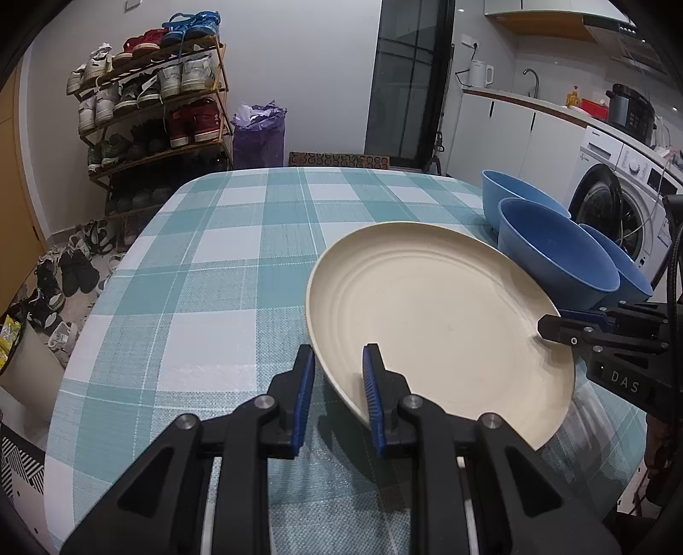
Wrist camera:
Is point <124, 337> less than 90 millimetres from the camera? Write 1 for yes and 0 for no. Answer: 0
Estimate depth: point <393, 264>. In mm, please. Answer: about 207 millimetres
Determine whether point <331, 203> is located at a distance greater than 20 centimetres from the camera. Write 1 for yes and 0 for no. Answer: 1
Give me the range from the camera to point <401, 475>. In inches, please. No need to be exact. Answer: about 5 inches
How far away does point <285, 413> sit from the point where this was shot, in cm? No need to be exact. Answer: about 7 centimetres
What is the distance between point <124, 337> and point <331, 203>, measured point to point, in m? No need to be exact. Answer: about 0.33 metres
